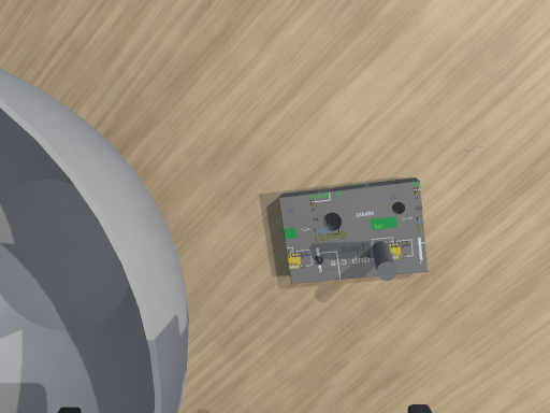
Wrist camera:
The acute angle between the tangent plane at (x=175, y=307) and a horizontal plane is 82 deg.
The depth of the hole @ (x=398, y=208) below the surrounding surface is 10 mm.
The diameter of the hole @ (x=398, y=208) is 7 mm.
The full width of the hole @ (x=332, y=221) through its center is 11 mm.
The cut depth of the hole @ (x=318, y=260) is 6 mm.
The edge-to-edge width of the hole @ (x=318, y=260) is 6 mm.
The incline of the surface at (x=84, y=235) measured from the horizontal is 0 deg.
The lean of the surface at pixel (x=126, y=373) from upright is 43 deg.
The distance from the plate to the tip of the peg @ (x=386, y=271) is 38 mm.
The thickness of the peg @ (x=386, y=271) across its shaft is 10 mm.
